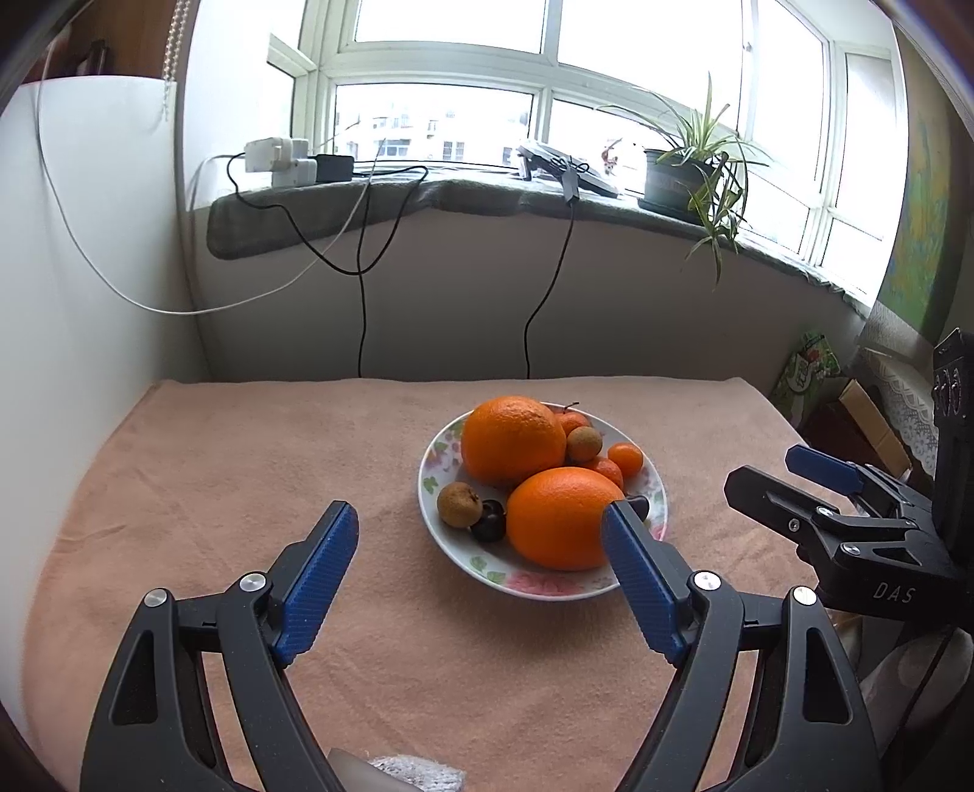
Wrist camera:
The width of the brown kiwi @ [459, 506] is 2.7 centimeters.
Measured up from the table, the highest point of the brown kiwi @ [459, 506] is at 4.5 centimeters.
